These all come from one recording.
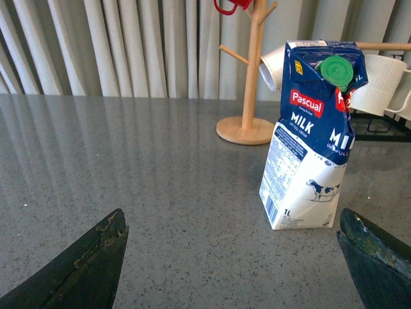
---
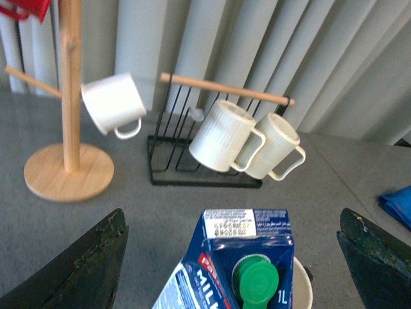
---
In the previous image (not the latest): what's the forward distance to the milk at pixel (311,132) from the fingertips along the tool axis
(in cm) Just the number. 15
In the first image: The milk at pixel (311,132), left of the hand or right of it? right
